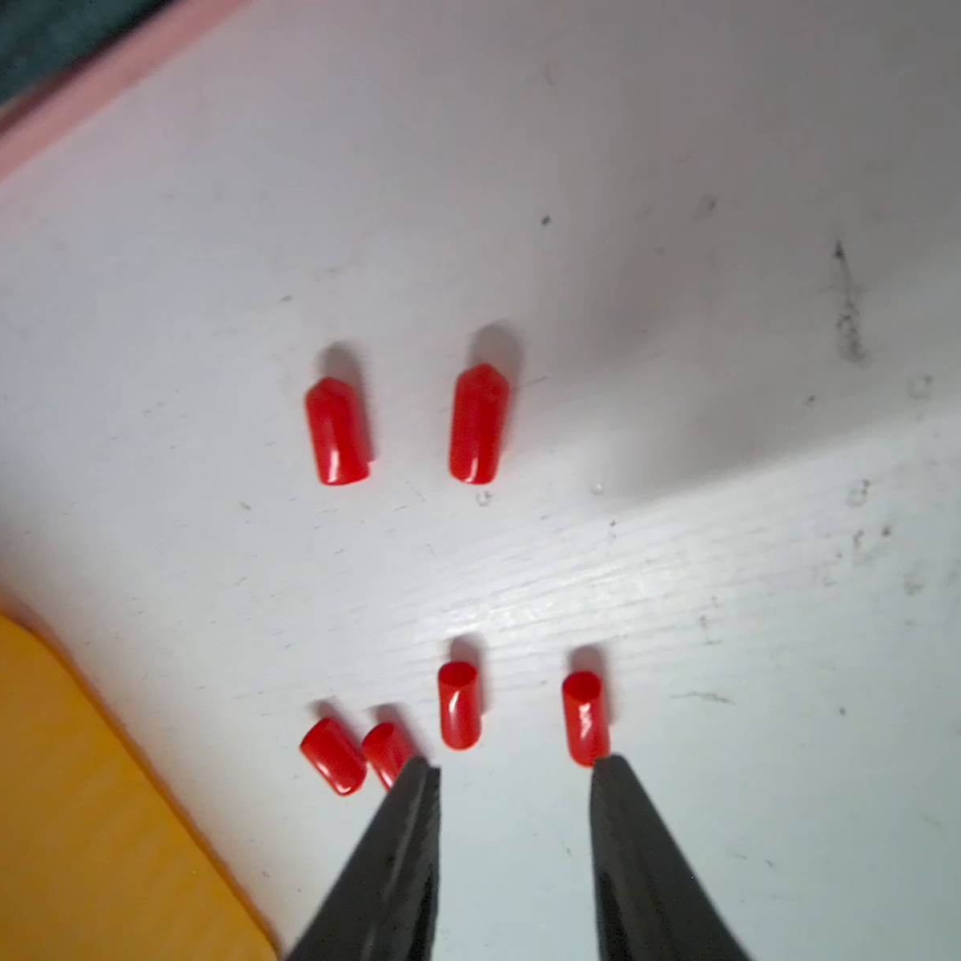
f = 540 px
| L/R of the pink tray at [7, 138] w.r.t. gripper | Left |
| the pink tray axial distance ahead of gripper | 8.5 centimeters |
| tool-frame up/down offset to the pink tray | Up 9.8 centimeters |
